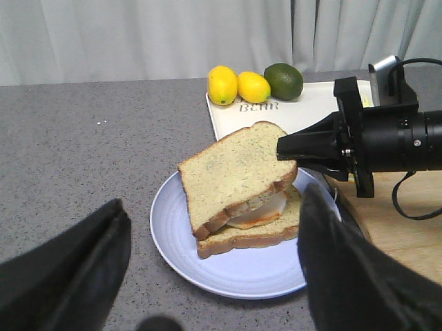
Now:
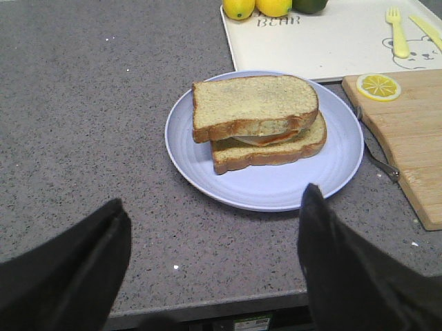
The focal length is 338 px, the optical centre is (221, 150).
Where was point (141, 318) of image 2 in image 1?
out of view
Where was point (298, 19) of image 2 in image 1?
[276, 105]
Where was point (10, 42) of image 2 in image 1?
[4, 125]
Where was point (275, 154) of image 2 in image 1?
[258, 237]
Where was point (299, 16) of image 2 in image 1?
[277, 102]
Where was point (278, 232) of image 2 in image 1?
[263, 322]
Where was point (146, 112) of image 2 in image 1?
[132, 194]
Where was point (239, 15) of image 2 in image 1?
[223, 101]
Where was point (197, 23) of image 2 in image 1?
[185, 107]
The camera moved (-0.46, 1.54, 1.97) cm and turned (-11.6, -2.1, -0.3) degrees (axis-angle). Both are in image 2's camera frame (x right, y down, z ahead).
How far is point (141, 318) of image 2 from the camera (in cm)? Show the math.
In image 1: out of view, so can't triangulate
Estimated depth ≈ 29.0 cm
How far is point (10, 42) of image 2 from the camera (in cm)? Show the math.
In image 1: (4, 125)
Lens distortion: small
Corrected for the turn = (4, 125) rotated by (11.6, 2.1, 0.3) degrees = (14, 54)
Disparity in y = 54 − 42 = 12 px
Pixels from centre = 54 − 150 = -96 px
Depth = (focal length × move down − pixels from centre × move ahead) / disparity = (338 × 1.54 − (-96) × 1.97) / 12 = (520.52 − (-189.12)) / 12 = 709.64 / 12 = 59.1 cm
